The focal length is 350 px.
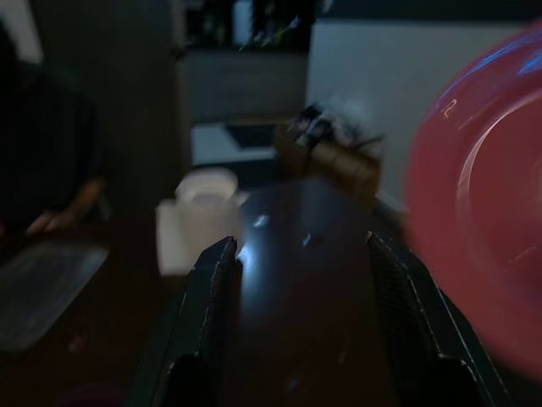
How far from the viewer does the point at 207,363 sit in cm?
6.9

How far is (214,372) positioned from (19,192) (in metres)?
0.927

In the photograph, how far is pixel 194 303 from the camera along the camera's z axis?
3.01 inches

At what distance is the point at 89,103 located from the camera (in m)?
0.855

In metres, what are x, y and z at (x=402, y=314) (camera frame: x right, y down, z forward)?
(0.031, 0.026, 0.081)

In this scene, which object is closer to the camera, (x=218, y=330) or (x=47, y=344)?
(x=218, y=330)

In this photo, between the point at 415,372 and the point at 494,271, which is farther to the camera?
the point at 494,271

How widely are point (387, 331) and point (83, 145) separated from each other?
0.938 meters

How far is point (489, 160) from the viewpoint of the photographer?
0.177 meters

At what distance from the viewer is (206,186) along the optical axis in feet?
1.530

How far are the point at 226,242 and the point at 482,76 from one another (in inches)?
6.53

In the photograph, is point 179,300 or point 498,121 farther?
point 498,121

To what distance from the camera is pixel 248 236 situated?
56.4 centimetres

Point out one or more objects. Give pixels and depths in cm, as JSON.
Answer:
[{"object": "plate", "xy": [483, 220], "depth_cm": 17.8}]

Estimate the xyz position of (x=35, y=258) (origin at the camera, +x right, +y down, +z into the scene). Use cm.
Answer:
(-33.4, 7.9, 48.7)

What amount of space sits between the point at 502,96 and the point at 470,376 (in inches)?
6.50

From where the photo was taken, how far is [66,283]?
44.7cm

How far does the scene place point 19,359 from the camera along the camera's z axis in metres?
0.352
